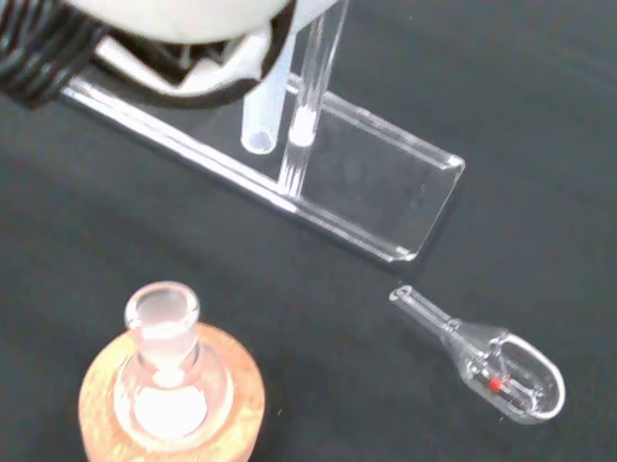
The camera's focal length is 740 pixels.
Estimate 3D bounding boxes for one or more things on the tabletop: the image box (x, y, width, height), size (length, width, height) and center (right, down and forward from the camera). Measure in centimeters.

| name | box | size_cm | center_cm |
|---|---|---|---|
| clear glass bulb | [113, 281, 120, 170] | [4.7, 4.5, 8.7] | [-5.6, 6.7, 30.8] |
| clear glass bulb | [390, 286, 175, 137] | [10.6, 3.3, 1.9] | [8.9, 6.4, 39.0] |

